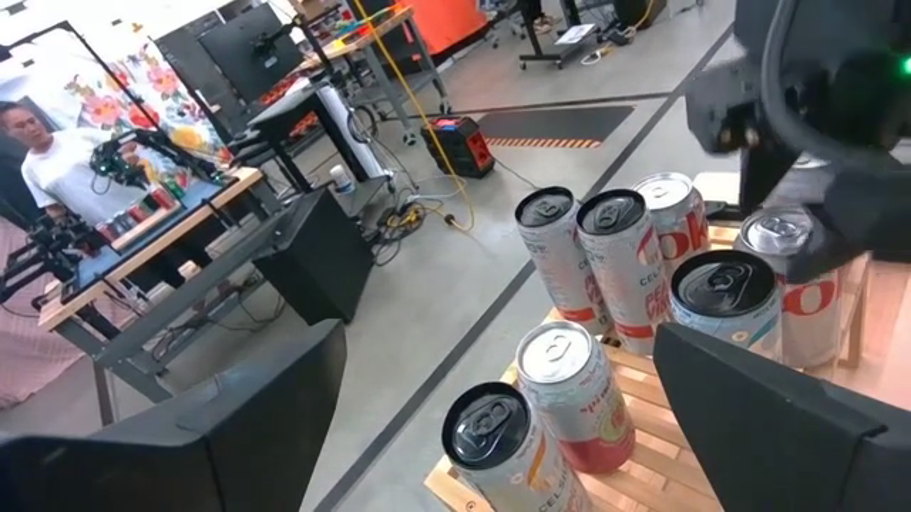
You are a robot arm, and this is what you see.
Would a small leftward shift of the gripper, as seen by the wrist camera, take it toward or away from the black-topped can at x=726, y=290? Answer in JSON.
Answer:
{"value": "away from"}
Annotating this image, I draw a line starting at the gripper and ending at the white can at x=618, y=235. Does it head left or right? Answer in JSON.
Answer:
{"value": "right"}
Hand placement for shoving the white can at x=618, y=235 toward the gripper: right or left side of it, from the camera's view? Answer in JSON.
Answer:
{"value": "right"}
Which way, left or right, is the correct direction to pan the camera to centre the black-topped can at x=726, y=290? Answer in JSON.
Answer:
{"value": "right"}
